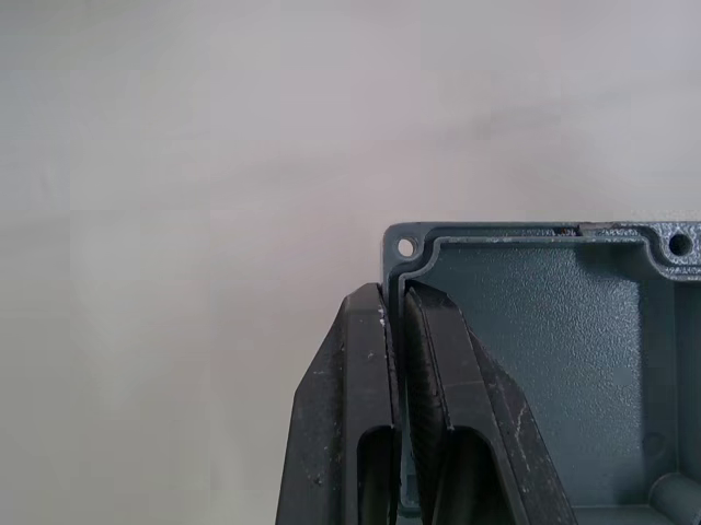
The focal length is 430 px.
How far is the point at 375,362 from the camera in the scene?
0.220 feet

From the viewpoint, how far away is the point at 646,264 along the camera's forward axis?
0.094 metres

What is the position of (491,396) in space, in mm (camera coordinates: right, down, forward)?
(20, 20, 63)

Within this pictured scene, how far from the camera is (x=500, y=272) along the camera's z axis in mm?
102

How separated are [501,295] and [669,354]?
4.4cm

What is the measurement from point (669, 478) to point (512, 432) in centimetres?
7.4

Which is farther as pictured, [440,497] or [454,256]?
[454,256]

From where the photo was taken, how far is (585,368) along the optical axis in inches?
4.03

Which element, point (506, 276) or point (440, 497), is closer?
point (440, 497)

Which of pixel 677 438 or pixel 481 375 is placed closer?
pixel 481 375

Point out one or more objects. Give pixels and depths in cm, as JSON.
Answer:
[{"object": "lid", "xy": [548, 329], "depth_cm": 10.2}]

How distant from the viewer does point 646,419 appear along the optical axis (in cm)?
10.2

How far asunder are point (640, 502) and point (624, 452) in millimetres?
12

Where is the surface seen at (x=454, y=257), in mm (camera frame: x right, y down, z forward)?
(24, -1, 103)

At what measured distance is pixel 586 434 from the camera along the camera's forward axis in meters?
0.101

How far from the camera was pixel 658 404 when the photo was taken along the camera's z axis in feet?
0.336

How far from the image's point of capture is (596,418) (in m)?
0.102
